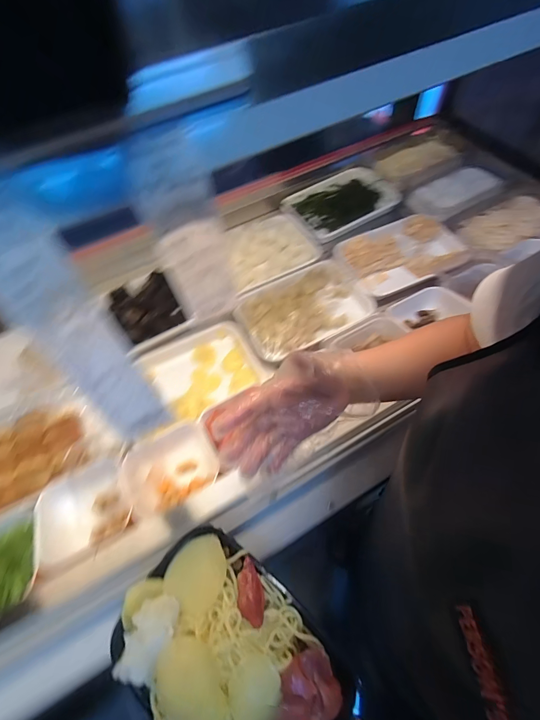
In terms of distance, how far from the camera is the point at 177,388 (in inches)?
31.95

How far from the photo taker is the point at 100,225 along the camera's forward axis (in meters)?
0.258

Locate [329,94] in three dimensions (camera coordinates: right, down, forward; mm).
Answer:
(48, -216, 286)

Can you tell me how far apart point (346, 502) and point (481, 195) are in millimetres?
934

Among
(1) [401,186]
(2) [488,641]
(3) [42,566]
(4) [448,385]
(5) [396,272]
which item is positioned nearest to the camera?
(2) [488,641]

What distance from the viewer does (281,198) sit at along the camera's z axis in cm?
102.2

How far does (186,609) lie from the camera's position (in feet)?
1.031

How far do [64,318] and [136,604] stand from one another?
0.257m

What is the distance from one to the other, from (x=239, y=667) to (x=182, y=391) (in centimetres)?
58.8

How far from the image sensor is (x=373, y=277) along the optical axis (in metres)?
0.877

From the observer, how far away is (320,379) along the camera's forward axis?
0.373m

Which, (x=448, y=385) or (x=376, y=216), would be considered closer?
(x=448, y=385)

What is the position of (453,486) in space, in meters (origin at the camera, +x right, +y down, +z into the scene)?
(0.140, 0.096, 0.269)

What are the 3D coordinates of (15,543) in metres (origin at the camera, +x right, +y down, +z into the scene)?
(-0.421, 0.303, 0.581)

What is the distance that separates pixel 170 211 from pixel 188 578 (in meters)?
0.328

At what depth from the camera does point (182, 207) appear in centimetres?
27.3

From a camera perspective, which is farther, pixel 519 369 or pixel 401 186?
pixel 401 186

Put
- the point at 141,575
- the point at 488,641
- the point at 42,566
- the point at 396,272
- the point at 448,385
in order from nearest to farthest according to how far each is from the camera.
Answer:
the point at 488,641, the point at 448,385, the point at 141,575, the point at 42,566, the point at 396,272

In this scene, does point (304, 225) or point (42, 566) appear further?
point (304, 225)

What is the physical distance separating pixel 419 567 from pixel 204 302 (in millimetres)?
298

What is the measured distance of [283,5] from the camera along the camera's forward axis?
674mm

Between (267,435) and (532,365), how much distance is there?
0.807 ft

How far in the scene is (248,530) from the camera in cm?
44.4
